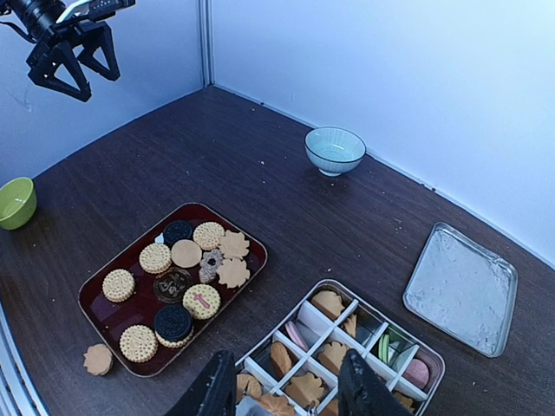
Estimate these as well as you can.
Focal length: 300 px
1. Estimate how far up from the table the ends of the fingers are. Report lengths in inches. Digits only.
9.6
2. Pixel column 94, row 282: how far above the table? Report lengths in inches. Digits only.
0.6
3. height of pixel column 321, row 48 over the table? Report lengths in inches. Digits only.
7.0
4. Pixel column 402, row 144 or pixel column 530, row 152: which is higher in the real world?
pixel column 530, row 152
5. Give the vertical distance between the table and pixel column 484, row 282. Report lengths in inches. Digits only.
0.0
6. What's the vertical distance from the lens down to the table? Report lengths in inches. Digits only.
13.7
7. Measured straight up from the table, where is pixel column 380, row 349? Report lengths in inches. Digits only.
1.7
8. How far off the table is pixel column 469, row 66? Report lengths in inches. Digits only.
9.8
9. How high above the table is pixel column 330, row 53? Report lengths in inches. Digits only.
6.8
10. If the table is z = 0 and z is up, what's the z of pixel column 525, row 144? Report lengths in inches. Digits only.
6.7
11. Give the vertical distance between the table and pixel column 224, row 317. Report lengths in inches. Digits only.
0.0
